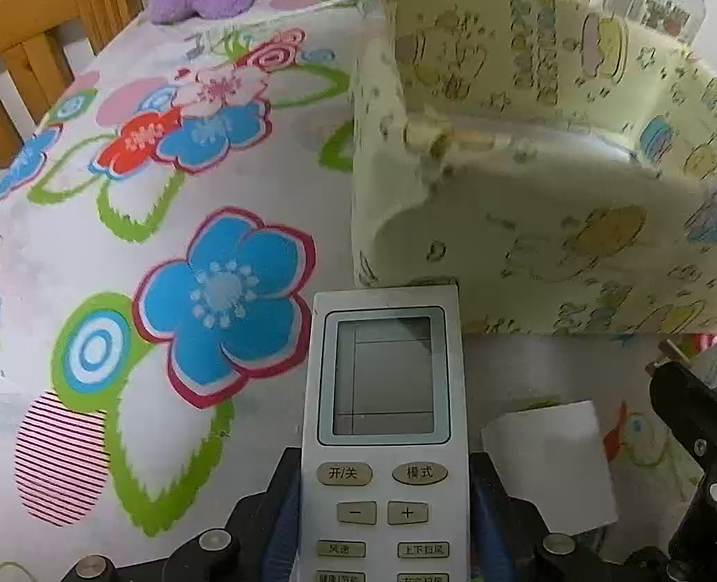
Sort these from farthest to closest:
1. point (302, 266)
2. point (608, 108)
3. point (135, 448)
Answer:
point (608, 108)
point (302, 266)
point (135, 448)

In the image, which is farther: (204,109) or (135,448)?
(204,109)

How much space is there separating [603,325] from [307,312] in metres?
0.12

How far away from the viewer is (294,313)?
0.580ft

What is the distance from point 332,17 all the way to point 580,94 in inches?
9.68

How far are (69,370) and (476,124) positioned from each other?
0.820ft

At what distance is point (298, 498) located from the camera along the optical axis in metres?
0.10

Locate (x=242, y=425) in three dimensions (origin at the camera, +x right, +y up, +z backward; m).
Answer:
(-0.044, -0.050, -0.152)

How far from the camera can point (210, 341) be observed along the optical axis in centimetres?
17.0

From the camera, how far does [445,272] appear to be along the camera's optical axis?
12.5cm

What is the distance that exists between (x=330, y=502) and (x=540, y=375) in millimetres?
108

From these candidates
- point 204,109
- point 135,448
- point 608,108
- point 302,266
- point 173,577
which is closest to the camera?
point 173,577

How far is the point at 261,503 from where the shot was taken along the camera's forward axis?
0.09m

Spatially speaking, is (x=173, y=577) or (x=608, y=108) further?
(x=608, y=108)

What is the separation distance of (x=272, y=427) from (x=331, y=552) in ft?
0.22

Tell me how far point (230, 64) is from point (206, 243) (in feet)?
0.62

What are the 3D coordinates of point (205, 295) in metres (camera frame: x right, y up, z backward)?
(-0.068, -0.001, -0.181)

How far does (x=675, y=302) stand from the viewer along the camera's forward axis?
5.41 inches

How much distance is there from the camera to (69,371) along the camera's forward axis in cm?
16.1

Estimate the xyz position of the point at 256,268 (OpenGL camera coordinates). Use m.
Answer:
(-0.046, 0.011, -0.189)

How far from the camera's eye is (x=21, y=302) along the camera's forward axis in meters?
0.18

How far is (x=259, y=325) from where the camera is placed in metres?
0.17

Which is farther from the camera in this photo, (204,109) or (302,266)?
(204,109)
